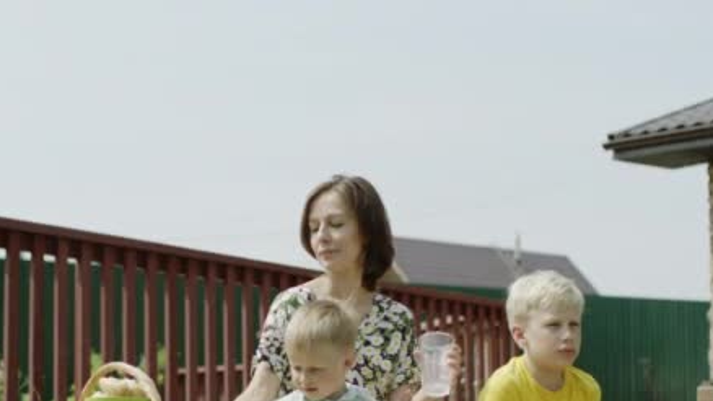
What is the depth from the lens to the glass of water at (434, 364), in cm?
458.6
